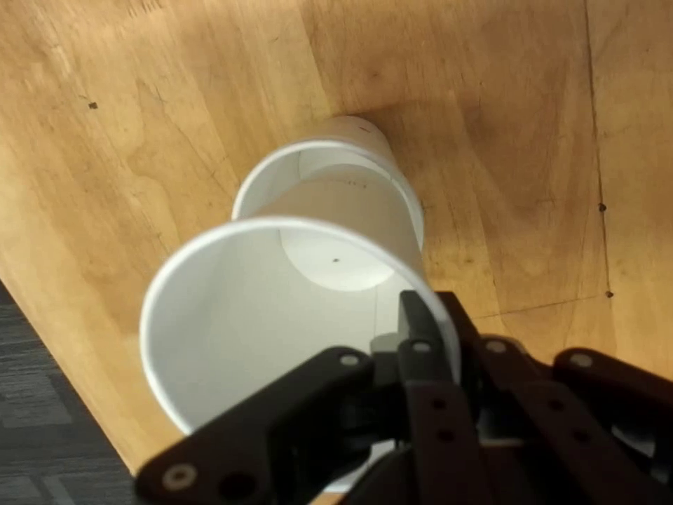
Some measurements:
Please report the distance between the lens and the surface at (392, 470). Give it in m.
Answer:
0.088 m
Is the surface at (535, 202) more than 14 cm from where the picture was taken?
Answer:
yep
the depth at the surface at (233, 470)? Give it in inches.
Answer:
3.4 in
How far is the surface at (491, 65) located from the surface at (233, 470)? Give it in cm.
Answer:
28.3 cm
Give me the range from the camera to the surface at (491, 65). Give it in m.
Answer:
0.303 m
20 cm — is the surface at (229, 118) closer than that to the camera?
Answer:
nope
